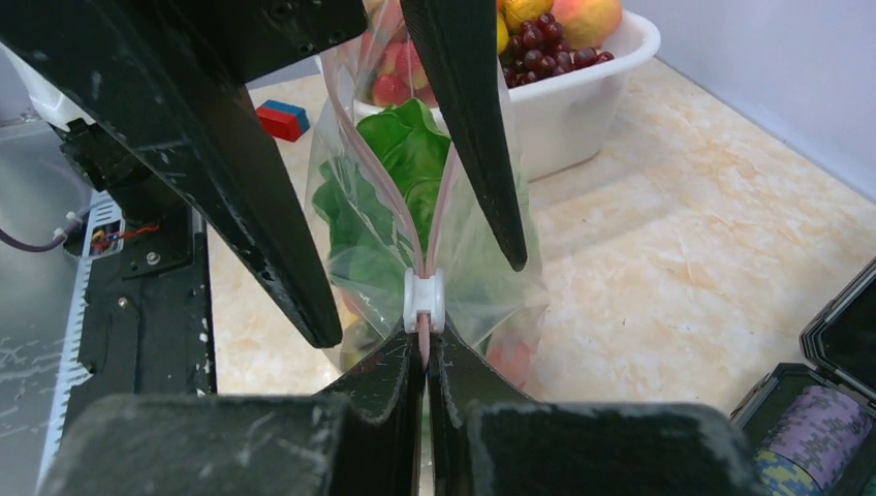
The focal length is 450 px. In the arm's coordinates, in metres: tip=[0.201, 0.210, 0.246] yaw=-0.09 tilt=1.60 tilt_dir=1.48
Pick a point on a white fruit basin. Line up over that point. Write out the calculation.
White fruit basin: at (564, 107)
Spot straight below the gripper: (426, 312)
Offset right in the image ≈ 0.128 m
Offset up in the image ≈ 0.320 m
Image right, in the arm's axes = (cos(yaw), sin(yaw)) = (cos(-0.09), sin(-0.09)) = (0.996, -0.090)
Image up, in the arm's axes = (-sin(yaw), cos(yaw)) = (0.090, 0.996)
Move = offset right × image right + offset up × image up = 0.128 × (0.996, -0.090) + 0.320 × (0.090, 0.996) = (0.156, 0.307) m
New position = tip + move = (0.201, 0.210) + (0.156, 0.307) = (0.357, 0.517) m
Length of the move = √(0.156² + 0.307²) = 0.344 m
Lined up already (within 0.02 m)? 0.344 ≥ 0.02, so no
